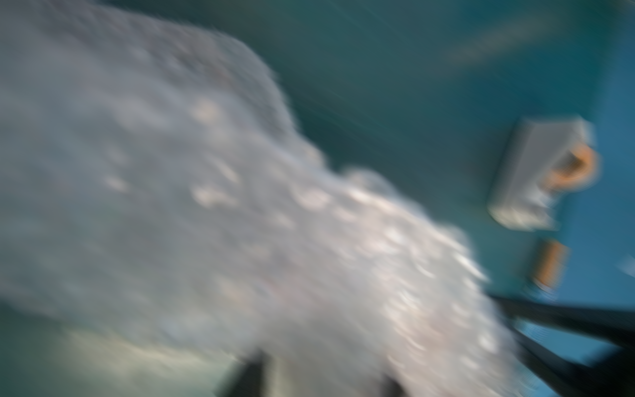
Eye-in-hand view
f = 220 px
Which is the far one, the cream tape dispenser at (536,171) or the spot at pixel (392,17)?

Probably the cream tape dispenser at (536,171).

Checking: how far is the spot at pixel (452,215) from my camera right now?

It's about 21.6 cm away.

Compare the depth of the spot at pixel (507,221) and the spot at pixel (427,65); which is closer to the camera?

Pretty sure it's the spot at pixel (427,65).

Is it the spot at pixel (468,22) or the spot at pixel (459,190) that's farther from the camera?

Looks like the spot at pixel (459,190).

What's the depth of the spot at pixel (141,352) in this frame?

Maybe 10.5 cm.

